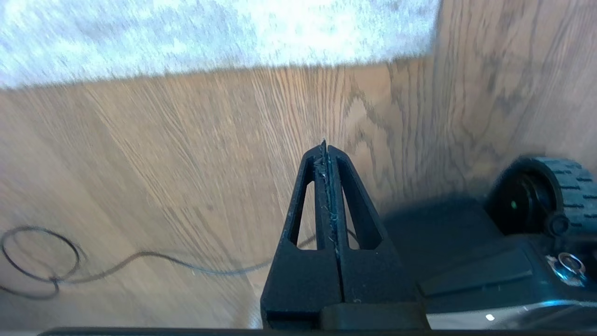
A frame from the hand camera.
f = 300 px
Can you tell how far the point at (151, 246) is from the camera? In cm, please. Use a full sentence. From the viewpoint of this photo, the point at (151, 246) is 71.9 cm away.
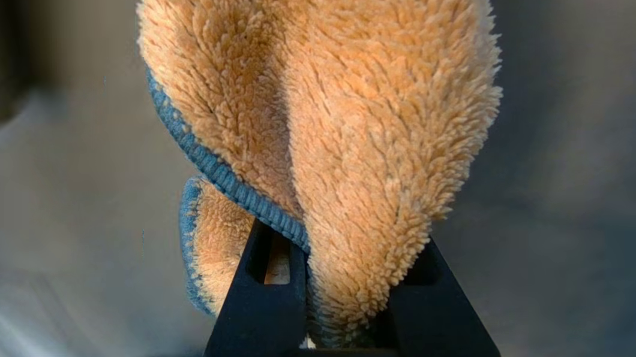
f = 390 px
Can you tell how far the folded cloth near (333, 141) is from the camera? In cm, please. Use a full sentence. From the viewpoint of this photo, the folded cloth near (333, 141) is 6.9 cm away.
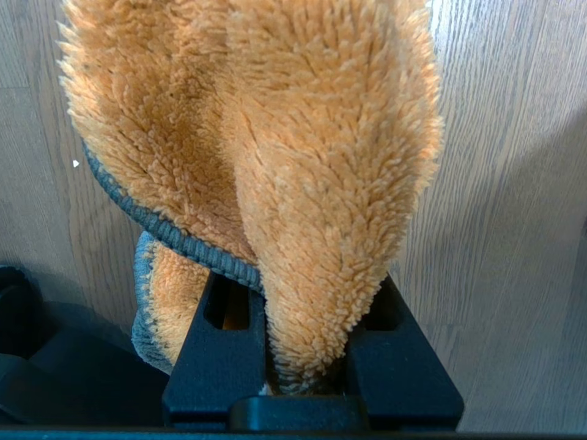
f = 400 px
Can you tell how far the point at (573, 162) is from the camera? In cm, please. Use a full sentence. From the viewpoint of this photo, the point at (573, 162) is 44.6 cm away.
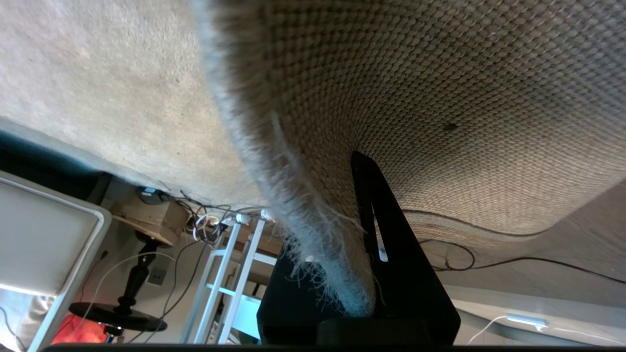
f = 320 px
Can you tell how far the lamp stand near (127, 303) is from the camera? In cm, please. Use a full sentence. From the viewpoint of this photo, the lamp stand near (127, 303) is 141.6 cm away.
